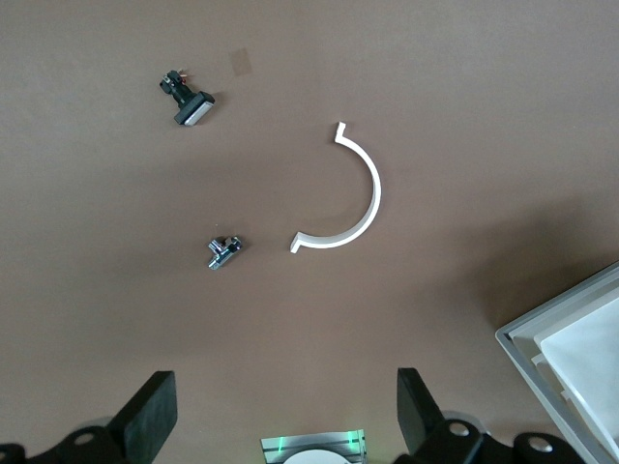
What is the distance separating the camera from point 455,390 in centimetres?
65.8

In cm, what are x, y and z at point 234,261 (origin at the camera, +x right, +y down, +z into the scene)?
(-11.9, 3.8, 57.2)

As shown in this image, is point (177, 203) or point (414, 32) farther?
point (177, 203)

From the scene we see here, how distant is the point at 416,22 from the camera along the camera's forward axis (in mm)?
458

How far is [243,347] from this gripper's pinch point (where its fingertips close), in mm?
492

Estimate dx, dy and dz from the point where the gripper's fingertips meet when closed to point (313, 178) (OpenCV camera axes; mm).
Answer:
(12, -143, 362)

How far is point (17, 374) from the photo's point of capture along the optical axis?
64.8 cm

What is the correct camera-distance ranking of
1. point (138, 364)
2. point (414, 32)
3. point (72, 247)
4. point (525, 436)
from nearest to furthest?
1. point (525, 436)
2. point (414, 32)
3. point (72, 247)
4. point (138, 364)

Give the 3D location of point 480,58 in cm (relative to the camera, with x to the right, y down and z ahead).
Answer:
(21.3, -22.6, 47.1)

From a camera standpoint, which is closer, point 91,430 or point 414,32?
point 91,430

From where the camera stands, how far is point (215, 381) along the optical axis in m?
0.65

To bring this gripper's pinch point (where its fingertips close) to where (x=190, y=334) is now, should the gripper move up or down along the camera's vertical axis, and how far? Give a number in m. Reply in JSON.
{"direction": "down", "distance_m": 0.101}

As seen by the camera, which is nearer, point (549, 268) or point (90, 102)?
point (90, 102)

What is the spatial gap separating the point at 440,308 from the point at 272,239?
291mm

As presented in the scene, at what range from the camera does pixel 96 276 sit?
1.908 ft

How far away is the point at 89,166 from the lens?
1.709 ft

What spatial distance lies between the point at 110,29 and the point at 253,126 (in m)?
0.21

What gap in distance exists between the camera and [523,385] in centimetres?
65.4

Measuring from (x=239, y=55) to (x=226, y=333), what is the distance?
0.42m

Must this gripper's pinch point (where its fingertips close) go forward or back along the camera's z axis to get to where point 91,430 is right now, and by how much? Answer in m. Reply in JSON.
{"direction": "back", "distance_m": 0.056}

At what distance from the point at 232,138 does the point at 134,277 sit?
270mm

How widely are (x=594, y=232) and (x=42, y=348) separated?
902 millimetres

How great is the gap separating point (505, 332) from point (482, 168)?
0.27m

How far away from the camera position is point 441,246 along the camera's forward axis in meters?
0.56

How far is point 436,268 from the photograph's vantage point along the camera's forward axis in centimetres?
57.5

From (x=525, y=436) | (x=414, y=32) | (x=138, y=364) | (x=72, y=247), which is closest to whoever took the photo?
(x=525, y=436)

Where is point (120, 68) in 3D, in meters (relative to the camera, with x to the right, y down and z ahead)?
(-0.246, -0.216, 0.476)
